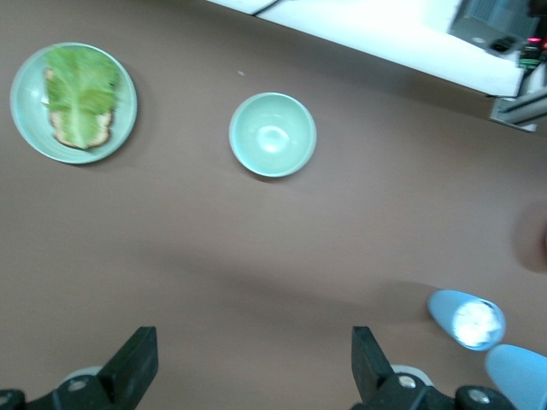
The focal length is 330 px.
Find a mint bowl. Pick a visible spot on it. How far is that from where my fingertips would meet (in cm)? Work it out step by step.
Where the fingertips would meet: at (255, 333), depth ≈ 16.4 cm
Mint bowl: at (272, 128), depth ≈ 56.9 cm
Forward = object depth − fingertip depth = 56.9 − 16.4 = 40.5 cm
Right of the fingertips ≈ 0.3 cm
Down from the fingertips ≈ -20.0 cm
Straight-line distance = √(forward² + right² + down²) = √(40.5² + 0.3² + (-20.0)²) = 45.2 cm
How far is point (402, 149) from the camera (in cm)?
59.4
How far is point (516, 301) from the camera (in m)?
0.607
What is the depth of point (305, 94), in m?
0.586
